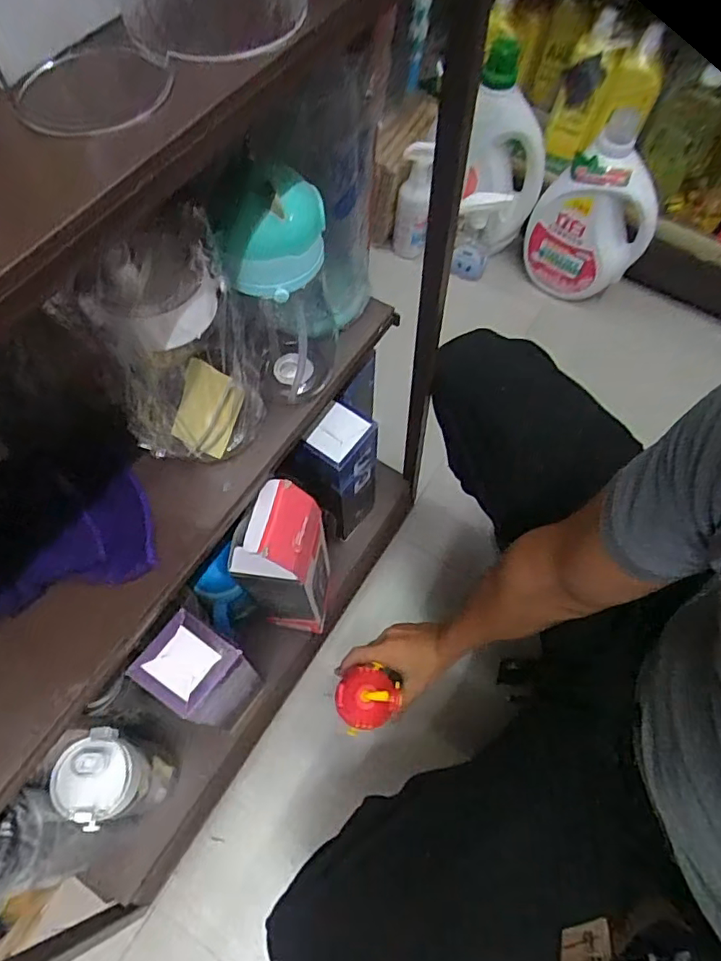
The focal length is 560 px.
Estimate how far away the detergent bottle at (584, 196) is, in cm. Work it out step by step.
Opposite edges: (632, 109), (557, 299)
Physical size ≈ 40.1 cm
Size in the image = √((632 − 557)² + (299 − 109)²) = 204 px
Depth = focal length × physical size / size in the image = 560 × 40.1 / 204 = 110.1 cm
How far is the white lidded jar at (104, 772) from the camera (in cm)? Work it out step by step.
Opposite edges: (68, 744), (160, 802)
Physical size ≈ 11.2 cm
Size in the image = √((160 − 68)² + (802 − 744)²) = 109 px
Depth = focal length × physical size / size in the image = 560 × 11.2 / 109 = 57.5 cm
